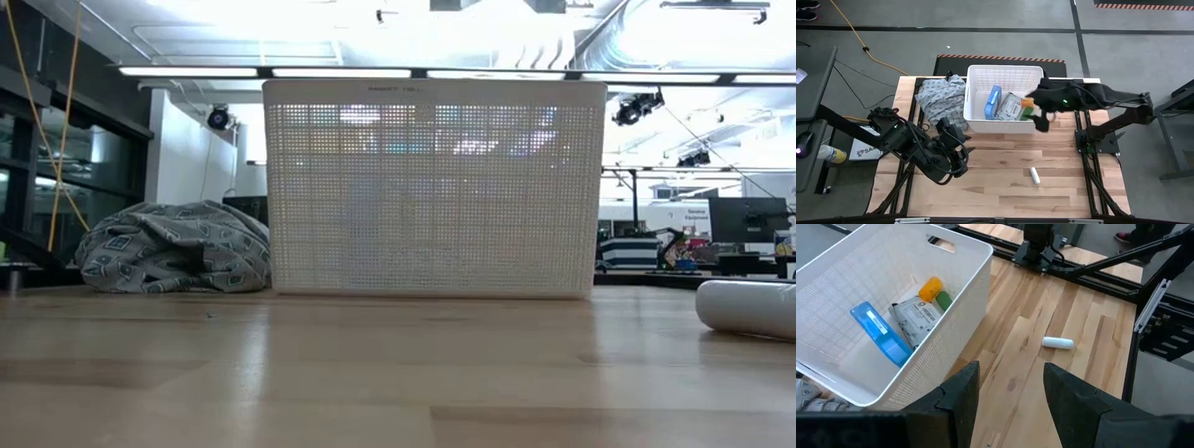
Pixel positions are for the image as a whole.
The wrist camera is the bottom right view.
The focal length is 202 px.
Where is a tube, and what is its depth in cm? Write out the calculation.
Position in the image: (1058, 343)
Endpoints: (1042, 341), (1074, 344)
Size in pixels = sqrt((1074 - 1042)^2 + (344 - 341)^2) = 32 px
Actual size: about 8.3 cm
Distance = focal length * actual size / size in pixels = 202 * 8.3 / 32 = 52.4 cm
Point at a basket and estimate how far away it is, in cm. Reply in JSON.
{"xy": [976, 261], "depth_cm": 45.8}
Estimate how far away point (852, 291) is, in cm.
47.4
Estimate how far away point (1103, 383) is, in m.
0.504
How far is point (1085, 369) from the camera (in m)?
0.522
